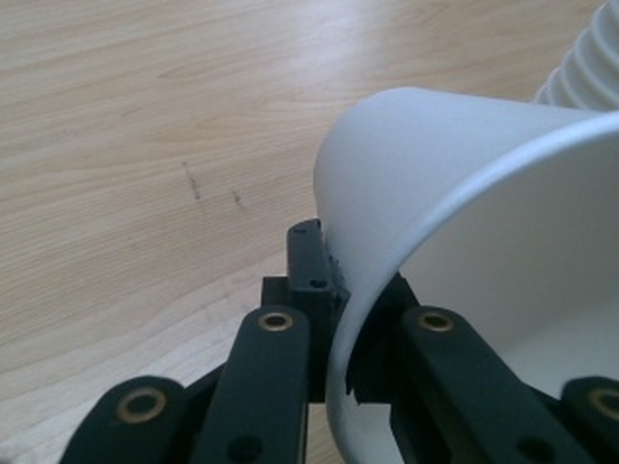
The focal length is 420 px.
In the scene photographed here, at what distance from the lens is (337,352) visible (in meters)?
0.078

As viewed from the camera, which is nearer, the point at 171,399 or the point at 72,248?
the point at 171,399

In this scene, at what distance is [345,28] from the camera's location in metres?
0.340

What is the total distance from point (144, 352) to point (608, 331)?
0.604 ft

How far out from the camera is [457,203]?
67 millimetres

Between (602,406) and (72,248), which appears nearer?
(602,406)

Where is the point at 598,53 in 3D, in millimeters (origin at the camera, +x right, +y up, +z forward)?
(145, 90, 219)

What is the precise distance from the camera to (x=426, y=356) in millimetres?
66

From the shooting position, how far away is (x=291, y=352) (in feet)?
0.215

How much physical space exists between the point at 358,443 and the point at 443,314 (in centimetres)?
3.3

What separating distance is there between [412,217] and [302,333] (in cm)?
2.7

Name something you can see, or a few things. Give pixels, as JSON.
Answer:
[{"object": "cup", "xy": [494, 252]}]

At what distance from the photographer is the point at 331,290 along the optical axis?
0.079 metres

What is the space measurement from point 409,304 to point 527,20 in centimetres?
38.6

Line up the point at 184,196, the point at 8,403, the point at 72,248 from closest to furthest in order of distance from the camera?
1. the point at 8,403
2. the point at 72,248
3. the point at 184,196

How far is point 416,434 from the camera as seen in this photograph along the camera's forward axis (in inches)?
2.79

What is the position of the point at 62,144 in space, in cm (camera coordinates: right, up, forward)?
(-15.4, 5.5, 25.3)

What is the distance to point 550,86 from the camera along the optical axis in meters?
0.258
